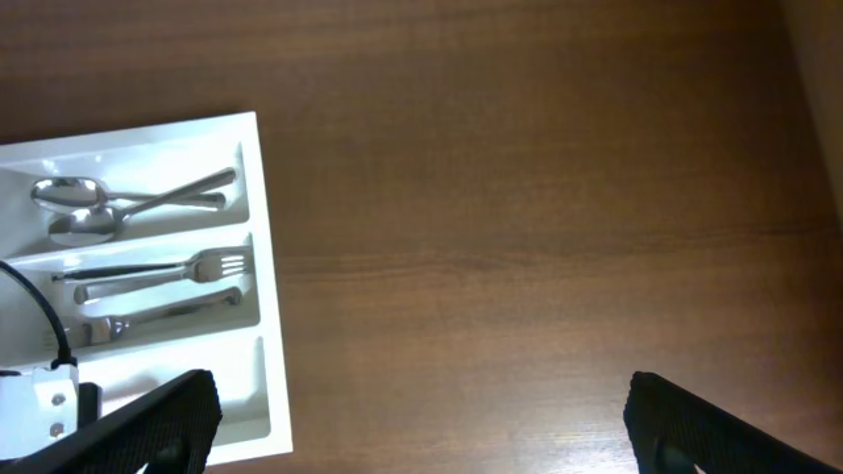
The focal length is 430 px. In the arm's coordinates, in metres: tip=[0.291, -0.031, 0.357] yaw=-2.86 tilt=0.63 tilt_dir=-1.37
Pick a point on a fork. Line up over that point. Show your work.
Fork: pixel (217, 263)
Where the gripper would land: (399, 335)
Gap right in the picture: about -0.193 m
Gap up in the picture: about 0.074 m
Picture right, in the arm's axes = (cos(yaw), sin(yaw)) = (cos(-2.86), sin(-2.86)) = (-0.961, -0.278)
Picture up, in the arm's axes = (-sin(yaw), cos(yaw)) = (0.278, -0.961)
Move = gap right * picture right + gap up * picture up = -0.193 * (-0.961, -0.278) + 0.074 * (0.278, -0.961) = (0.206, -0.017) m
Target = tip + move = (0.291, -0.031) + (0.206, -0.017) = (0.497, -0.048) m
Distance to move = sqrt(0.206^2 + (-0.017)^2) = 0.207 m
Already lined up (within 0.02 m)? 0.207 >= 0.02, so no
